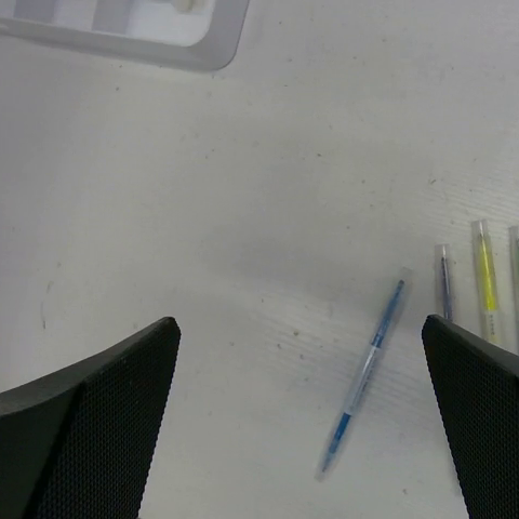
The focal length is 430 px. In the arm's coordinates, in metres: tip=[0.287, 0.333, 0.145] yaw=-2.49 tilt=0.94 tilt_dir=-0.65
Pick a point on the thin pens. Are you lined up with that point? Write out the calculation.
Thin pens: pixel (482, 276)
Spot straight below the gripper: (372, 297)
Offset right in the image: about 0.067 m
Offset up in the image: about 0.013 m
Image right, in the arm's axes = (cos(yaw), sin(yaw)) = (cos(-2.49), sin(-2.49)) = (-0.795, -0.606)
Image up, in the arm's axes = (-sin(yaw), cos(yaw)) = (0.606, -0.795)
Move = offset right * image right + offset up * image up = 0.067 * (-0.795, -0.606) + 0.013 * (0.606, -0.795) = (-0.045, -0.051) m
Target = tip + move = (0.287, 0.333) + (-0.045, -0.051) = (0.242, 0.282) m
Distance to move = sqrt((-0.045)^2 + (-0.051)^2) = 0.068 m
Lined up (within 0.02 m)? 0.068 >= 0.02, so no
